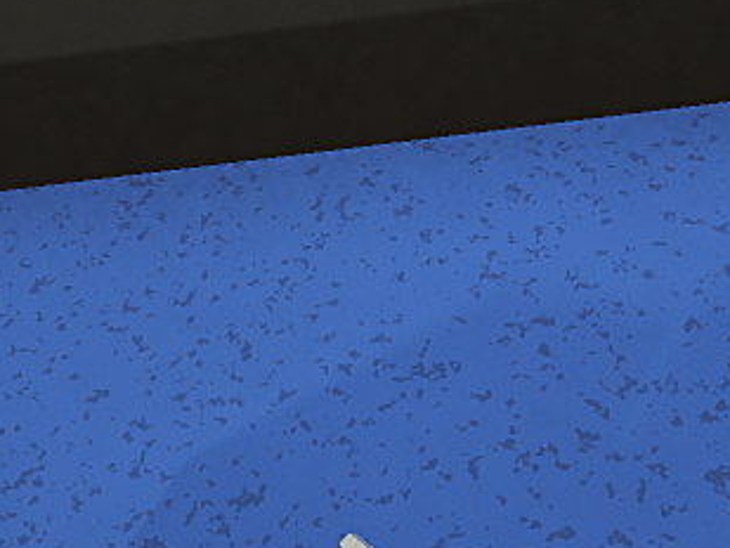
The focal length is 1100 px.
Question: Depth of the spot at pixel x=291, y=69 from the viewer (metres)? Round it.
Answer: Estimated at 0.36 metres.

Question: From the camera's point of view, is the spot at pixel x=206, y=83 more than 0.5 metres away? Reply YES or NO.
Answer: NO

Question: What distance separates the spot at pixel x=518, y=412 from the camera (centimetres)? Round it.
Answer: 18 centimetres from the camera.

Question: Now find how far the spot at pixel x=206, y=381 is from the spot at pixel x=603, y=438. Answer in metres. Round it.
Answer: ~0.07 metres

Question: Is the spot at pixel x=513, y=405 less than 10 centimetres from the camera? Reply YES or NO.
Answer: NO

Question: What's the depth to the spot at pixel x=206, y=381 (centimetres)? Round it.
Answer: Around 19 centimetres.

